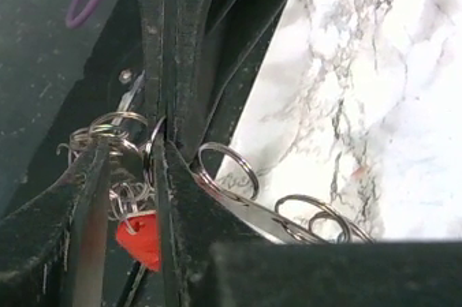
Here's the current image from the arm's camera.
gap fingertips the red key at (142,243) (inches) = 1.5
